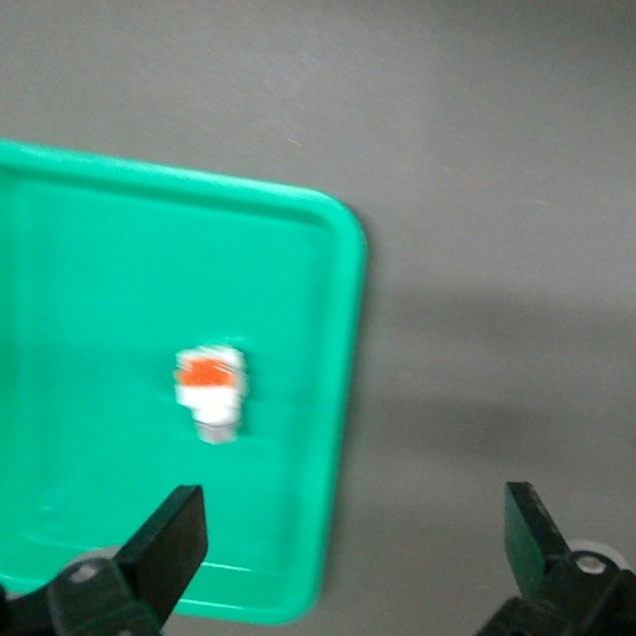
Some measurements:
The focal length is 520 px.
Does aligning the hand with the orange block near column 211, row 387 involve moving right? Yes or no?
no

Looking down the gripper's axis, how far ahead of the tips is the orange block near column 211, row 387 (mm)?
180

